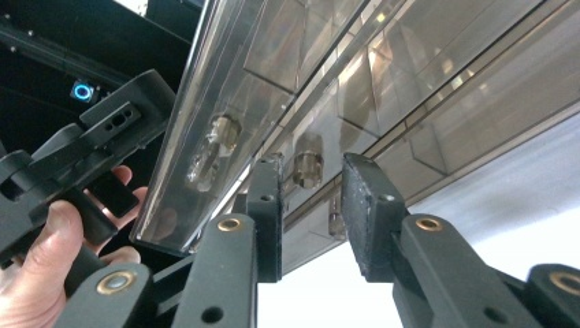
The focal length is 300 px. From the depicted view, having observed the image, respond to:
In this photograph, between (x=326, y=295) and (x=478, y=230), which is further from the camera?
(x=326, y=295)

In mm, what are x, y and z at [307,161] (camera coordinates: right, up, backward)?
(6, 1, -93)

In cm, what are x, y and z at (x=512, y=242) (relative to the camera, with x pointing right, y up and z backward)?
(6.6, -2.4, -8.8)

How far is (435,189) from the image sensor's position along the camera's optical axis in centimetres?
10.0

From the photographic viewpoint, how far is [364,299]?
13.3cm

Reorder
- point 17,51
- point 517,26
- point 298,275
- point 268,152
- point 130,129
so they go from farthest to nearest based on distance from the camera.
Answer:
point 17,51
point 298,275
point 130,129
point 268,152
point 517,26

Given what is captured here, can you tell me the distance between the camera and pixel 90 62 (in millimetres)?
1105

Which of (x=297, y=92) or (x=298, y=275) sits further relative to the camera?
(x=298, y=275)

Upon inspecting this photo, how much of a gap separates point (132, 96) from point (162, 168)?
0.05 metres

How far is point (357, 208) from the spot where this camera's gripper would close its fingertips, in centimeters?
3.4

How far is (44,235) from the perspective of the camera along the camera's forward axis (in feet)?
0.43

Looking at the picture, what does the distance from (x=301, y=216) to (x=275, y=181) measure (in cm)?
5.4

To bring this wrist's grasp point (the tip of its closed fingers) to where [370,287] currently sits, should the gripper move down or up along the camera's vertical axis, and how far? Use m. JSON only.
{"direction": "down", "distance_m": 0.049}

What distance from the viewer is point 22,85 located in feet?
3.47

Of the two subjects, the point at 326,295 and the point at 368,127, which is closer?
the point at 368,127

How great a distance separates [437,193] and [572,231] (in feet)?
0.11

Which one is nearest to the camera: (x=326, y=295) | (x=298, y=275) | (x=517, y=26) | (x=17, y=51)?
(x=517, y=26)

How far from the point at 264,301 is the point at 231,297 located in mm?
189

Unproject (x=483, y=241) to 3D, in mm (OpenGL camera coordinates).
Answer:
(63, -25, -96)

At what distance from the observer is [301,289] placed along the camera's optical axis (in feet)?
0.60

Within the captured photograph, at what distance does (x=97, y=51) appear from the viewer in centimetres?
109.1

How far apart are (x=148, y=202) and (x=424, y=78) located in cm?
12.5

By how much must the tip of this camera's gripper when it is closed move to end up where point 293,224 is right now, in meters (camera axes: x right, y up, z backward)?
(-0.007, -0.023, -0.031)

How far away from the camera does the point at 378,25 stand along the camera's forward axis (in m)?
0.07

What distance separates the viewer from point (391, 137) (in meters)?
0.09

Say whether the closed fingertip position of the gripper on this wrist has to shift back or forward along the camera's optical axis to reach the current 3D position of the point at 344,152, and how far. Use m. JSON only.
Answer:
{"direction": "back", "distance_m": 0.020}

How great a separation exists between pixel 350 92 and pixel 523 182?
0.199ft
